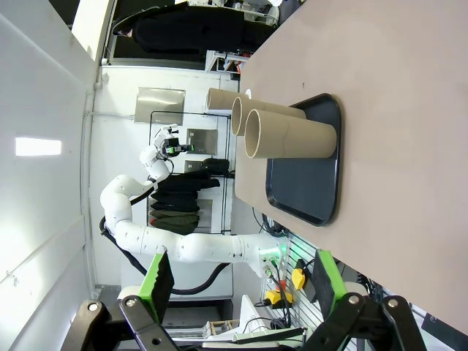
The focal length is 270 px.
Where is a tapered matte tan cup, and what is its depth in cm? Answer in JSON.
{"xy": [275, 135], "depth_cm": 42.1}
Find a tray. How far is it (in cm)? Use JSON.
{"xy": [301, 184], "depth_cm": 60.2}
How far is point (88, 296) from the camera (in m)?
3.813
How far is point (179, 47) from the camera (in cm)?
217.2
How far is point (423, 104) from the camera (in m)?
0.275
